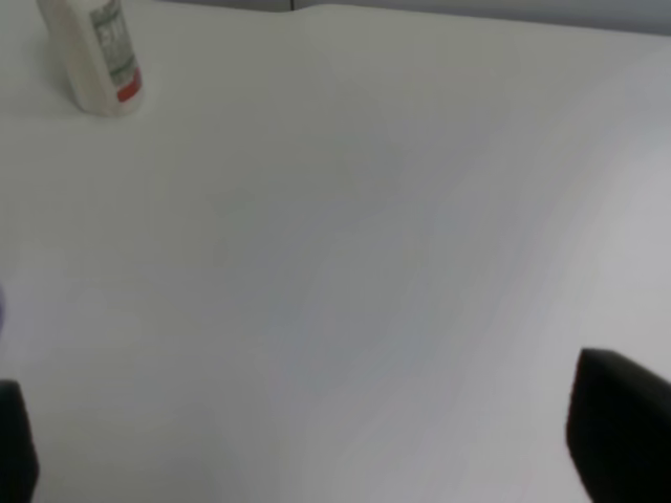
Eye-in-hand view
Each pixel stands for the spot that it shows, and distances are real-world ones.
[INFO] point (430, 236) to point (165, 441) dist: 22.0 centimeters
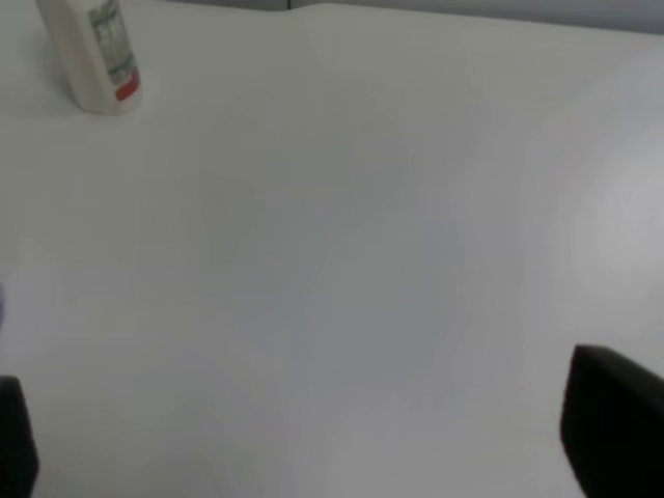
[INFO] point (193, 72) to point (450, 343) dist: 33.0 centimeters
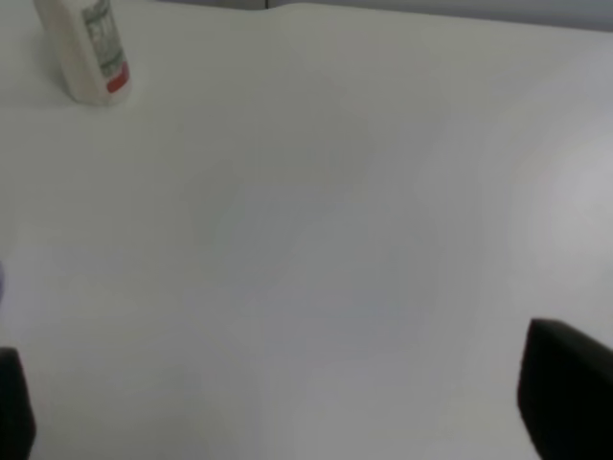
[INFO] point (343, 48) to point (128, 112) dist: 20.9 centimeters
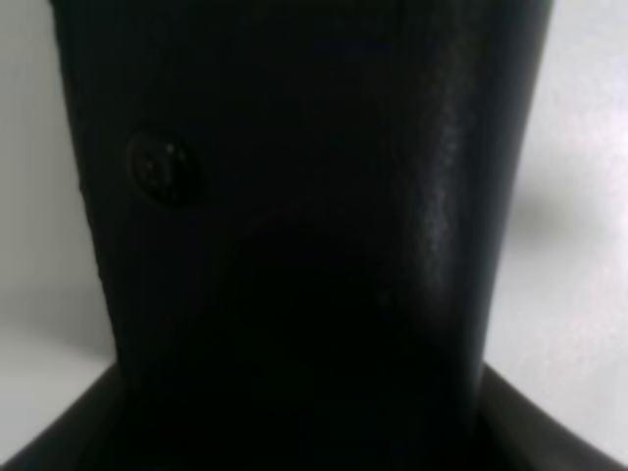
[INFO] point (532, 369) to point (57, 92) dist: 11.2 centimeters
